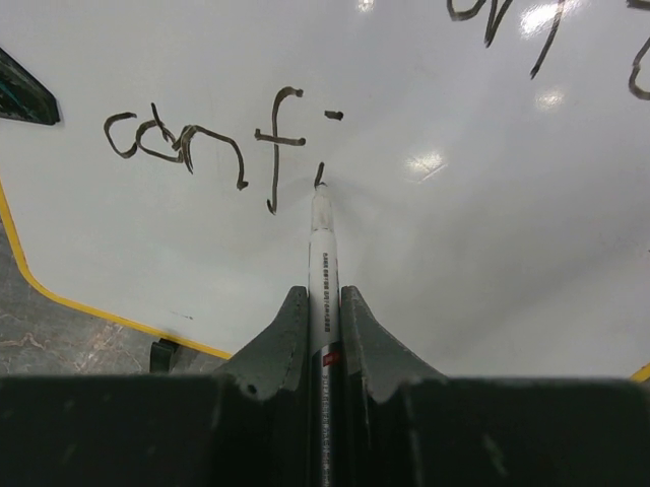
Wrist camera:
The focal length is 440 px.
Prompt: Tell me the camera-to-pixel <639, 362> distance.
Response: 21.0 cm.

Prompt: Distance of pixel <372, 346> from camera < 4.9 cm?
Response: No.

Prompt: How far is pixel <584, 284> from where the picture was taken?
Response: 18.8 cm.

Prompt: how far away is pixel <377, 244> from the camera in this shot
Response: 19.8 cm.

